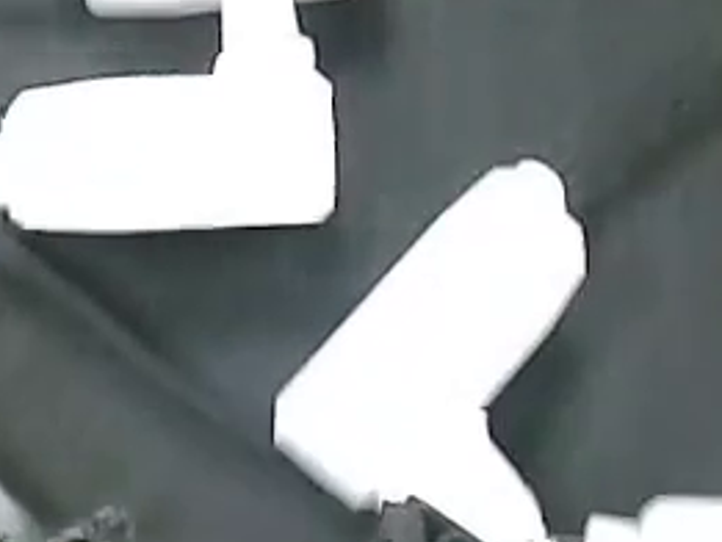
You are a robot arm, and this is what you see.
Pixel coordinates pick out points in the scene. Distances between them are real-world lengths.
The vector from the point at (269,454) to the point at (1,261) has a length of 2 inches.
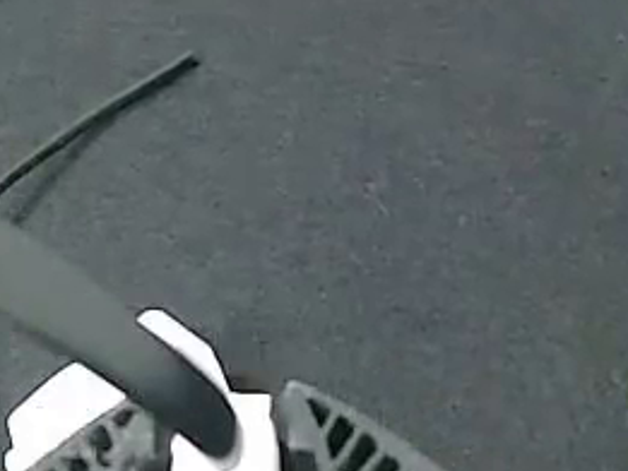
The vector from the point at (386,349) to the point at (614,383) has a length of 2 inches.
